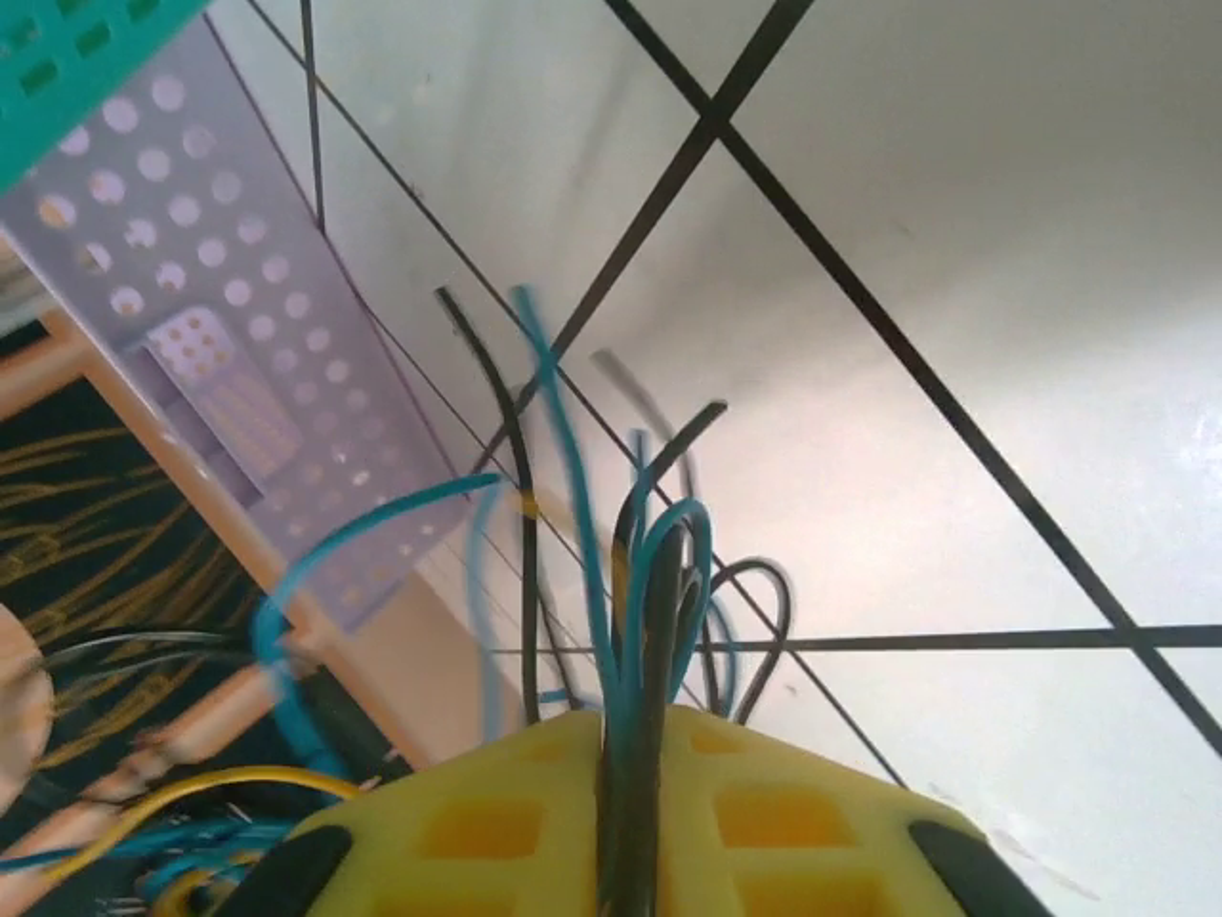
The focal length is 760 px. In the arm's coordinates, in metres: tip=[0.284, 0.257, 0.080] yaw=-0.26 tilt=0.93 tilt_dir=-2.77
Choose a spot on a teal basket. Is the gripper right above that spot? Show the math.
Teal basket: at (69, 52)
Spot straight below the gripper: (934, 443)
Offset right in the picture: about -0.168 m
Offset up in the picture: about 0.024 m
Picture right, in the arm's axes = (cos(yaw), sin(yaw)) = (cos(-0.26), sin(-0.26)) = (0.966, -0.257)
Picture up, in the arm's axes = (-sin(yaw), cos(yaw)) = (0.257, 0.966)
Move = offset right * picture right + offset up * picture up = -0.168 * (0.966, -0.257) + 0.024 * (0.257, 0.966) = (-0.156, 0.066) m
Goal = tip + move = (0.284, 0.257) + (-0.156, 0.066) = (0.128, 0.323) m
Distance to move = sqrt((-0.156)^2 + 0.066^2) = 0.169 m
Lined up (within 0.02 m)? 0.169 >= 0.02, so no
